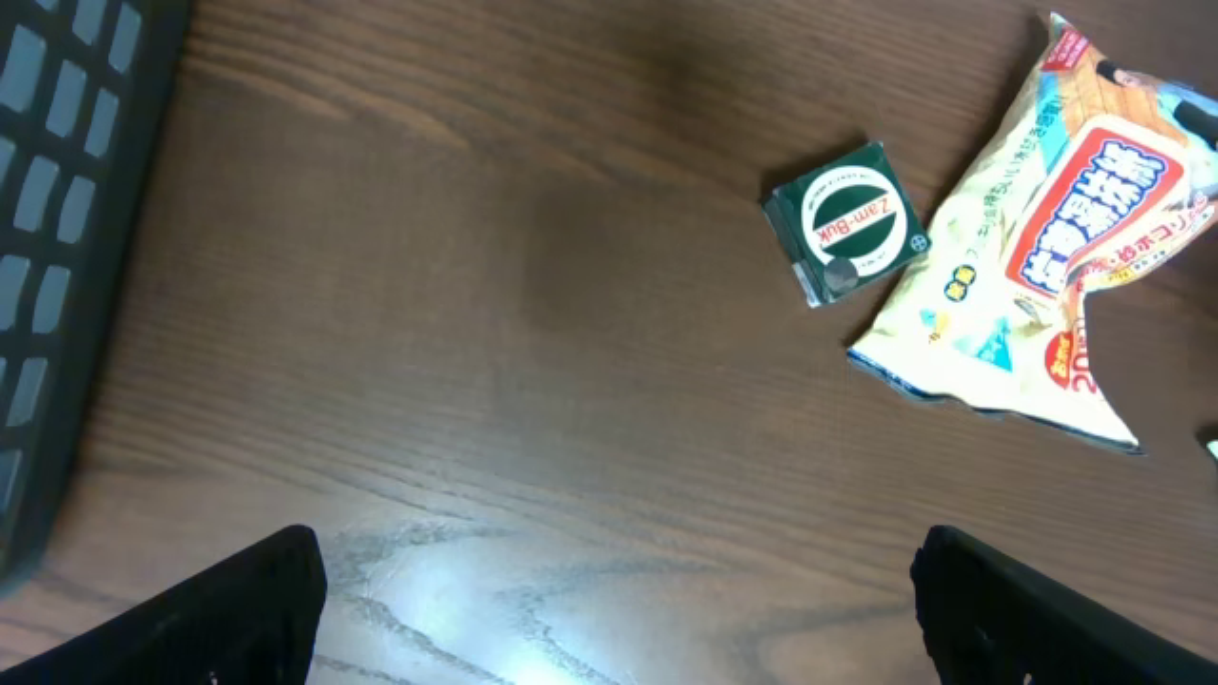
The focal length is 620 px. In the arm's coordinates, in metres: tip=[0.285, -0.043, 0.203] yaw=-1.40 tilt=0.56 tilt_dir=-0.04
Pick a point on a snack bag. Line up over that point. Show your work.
Snack bag: pixel (1085, 196)
Going straight down, the gripper lands at: (554, 451)
Error right in the picture ≈ 0.245 m
Error up in the picture ≈ 0.123 m
Picture right, in the arm's axes = (cos(yaw), sin(yaw)) = (cos(-1.40), sin(-1.40)) = (0.170, -0.985)
Picture up, in the arm's axes = (-sin(yaw), cos(yaw)) = (0.985, 0.170)
Move = error right × picture right + error up × picture up = 0.245 × (0.170, -0.985) + 0.123 × (0.985, 0.170) = (0.163, -0.220) m
New position = tip + move = (0.285, -0.043) + (0.163, -0.220) = (0.448, -0.263) m
Length of the move = √(0.163² + (-0.220)²) = 0.274 m
Lined up already (within 0.02 m)? 0.274 ≥ 0.02, so no
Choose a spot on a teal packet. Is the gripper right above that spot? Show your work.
Teal packet: pixel (840, 212)
Going straight down, the gripper lands at: (554, 451)
Error right in the picture ≈ 0.137 m
Error up in the picture ≈ 0.118 m
Picture right, in the arm's axes = (cos(yaw), sin(yaw)) = (cos(-1.40), sin(-1.40)) = (0.170, -0.985)
Picture up, in the arm's axes = (-sin(yaw), cos(yaw)) = (0.985, 0.170)
Move = error right × picture right + error up × picture up = 0.137 × (0.170, -0.985) + 0.118 × (0.985, 0.170) = (0.140, -0.115) m
New position = tip + move = (0.285, -0.043) + (0.140, -0.115) = (0.425, -0.158) m
Length of the move = √(0.140² + (-0.115)²) = 0.181 m
Lined up (within 0.02 m)? 0.181 ≥ 0.02, so no
